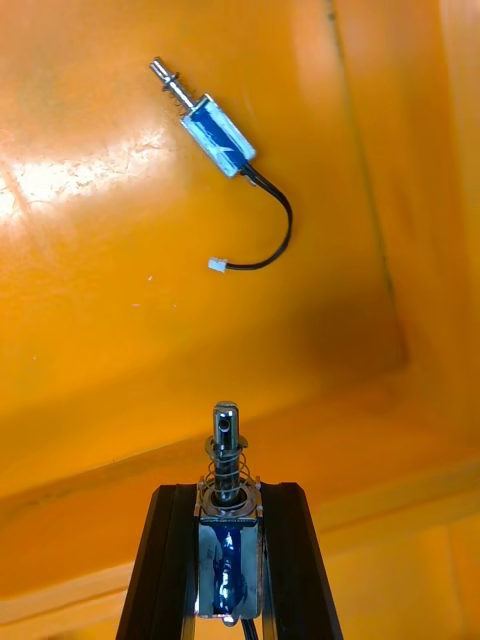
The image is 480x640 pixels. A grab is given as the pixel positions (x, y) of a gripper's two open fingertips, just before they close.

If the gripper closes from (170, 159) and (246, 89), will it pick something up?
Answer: Yes

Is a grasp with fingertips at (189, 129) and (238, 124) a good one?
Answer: No

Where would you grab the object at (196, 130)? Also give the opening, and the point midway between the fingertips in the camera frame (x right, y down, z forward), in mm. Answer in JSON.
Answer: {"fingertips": [[197, 181], [262, 119]], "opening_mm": 38, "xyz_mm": [0, -69, 171]}

